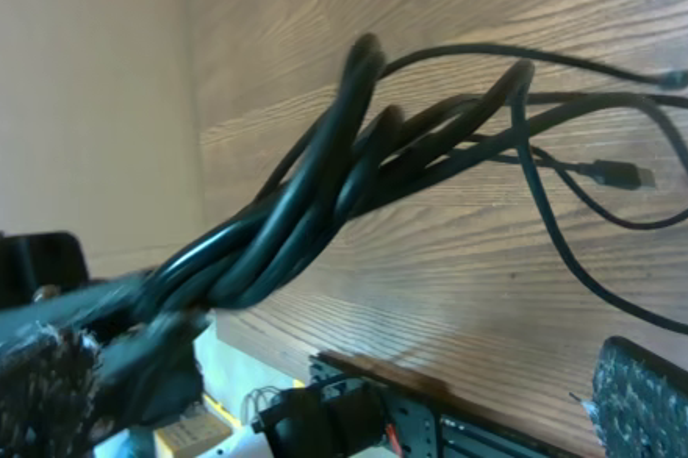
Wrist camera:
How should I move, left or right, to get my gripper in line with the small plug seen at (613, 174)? Right
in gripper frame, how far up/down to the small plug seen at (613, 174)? Down 0.085 meters
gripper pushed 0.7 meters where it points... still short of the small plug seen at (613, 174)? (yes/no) No
